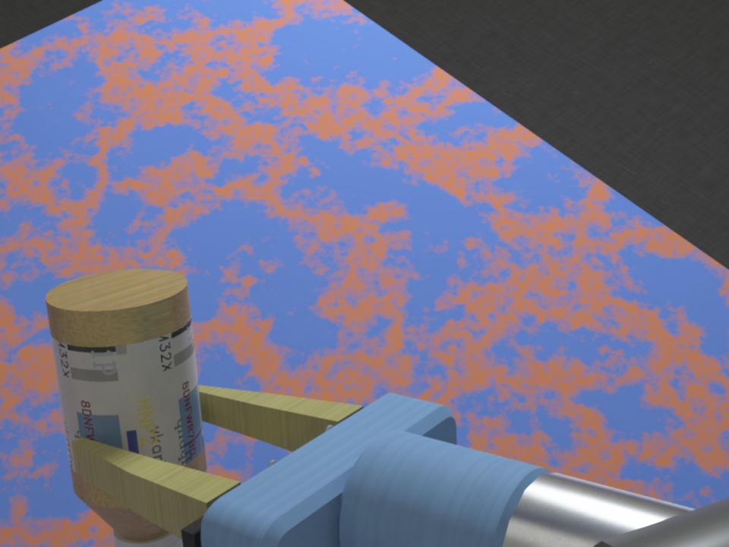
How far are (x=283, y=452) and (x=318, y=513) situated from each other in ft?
0.970

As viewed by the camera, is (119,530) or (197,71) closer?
(119,530)

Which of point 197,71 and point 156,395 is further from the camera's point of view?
point 197,71

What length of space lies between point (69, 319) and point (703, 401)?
43.2 centimetres

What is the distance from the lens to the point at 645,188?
1.755 meters

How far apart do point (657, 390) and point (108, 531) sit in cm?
35.9

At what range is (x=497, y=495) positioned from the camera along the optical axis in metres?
0.322

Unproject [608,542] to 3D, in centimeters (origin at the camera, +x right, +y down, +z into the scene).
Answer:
(6.9, 7.6, 29.0)

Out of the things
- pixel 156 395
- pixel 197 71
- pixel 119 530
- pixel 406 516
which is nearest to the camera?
pixel 406 516

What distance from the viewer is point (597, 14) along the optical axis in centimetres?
205.6

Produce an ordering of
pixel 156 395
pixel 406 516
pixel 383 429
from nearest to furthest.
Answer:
pixel 406 516 → pixel 383 429 → pixel 156 395

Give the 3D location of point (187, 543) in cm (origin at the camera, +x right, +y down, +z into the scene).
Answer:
(-6.0, 9.1, 34.5)

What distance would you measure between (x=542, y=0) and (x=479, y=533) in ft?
6.243

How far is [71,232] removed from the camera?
74.0cm

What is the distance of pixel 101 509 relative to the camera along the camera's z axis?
1.405 feet

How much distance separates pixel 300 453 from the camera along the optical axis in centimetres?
37.3

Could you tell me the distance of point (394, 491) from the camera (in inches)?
13.32

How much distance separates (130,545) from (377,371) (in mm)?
258

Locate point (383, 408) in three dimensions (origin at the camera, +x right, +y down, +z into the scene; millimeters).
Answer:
(7, 54, 407)

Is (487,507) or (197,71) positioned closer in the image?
(487,507)

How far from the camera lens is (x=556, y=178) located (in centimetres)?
78.7

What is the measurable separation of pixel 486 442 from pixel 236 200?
0.267 m

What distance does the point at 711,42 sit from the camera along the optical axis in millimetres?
2008
